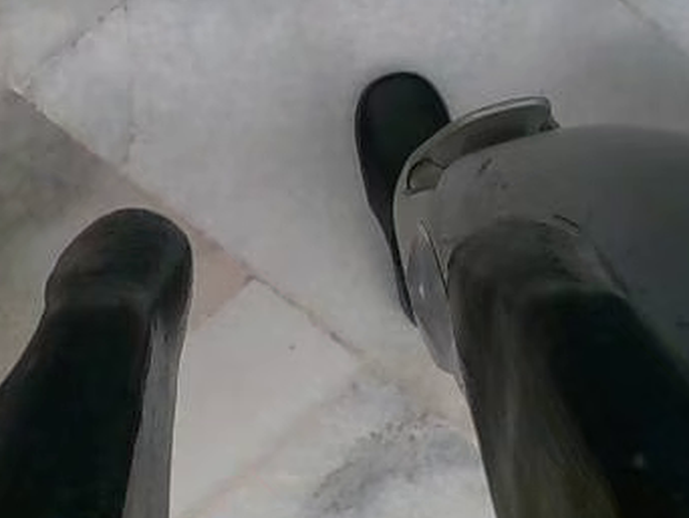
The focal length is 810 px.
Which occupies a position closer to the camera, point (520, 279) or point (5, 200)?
point (520, 279)

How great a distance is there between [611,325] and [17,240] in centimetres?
58.7

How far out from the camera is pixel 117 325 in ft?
0.232

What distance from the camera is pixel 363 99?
56.9cm

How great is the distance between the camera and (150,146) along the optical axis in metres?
0.578

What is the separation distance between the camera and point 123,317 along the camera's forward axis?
0.236 ft

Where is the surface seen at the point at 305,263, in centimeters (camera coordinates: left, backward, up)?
(3.0, -60.2, -0.3)

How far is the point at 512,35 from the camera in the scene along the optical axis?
22.34 inches

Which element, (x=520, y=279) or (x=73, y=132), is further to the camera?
(x=73, y=132)

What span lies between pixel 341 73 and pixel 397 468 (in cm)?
30.5

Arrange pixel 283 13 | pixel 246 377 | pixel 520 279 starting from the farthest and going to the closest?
pixel 246 377
pixel 283 13
pixel 520 279

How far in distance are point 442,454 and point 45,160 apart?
0.375 m

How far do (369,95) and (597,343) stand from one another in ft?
1.667

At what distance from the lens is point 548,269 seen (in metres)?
0.083

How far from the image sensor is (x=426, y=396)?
0.630 meters

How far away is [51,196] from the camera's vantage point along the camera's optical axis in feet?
1.922

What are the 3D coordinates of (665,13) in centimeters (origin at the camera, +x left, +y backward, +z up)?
(-21.7, -56.8, 16.7)

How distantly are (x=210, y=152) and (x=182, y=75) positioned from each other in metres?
0.058

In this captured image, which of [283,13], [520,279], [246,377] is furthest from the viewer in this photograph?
[246,377]

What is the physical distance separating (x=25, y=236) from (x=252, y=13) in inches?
9.40

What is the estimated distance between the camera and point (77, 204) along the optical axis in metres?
0.588

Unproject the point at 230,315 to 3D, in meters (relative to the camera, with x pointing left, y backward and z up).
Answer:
(0.087, -0.612, -0.043)
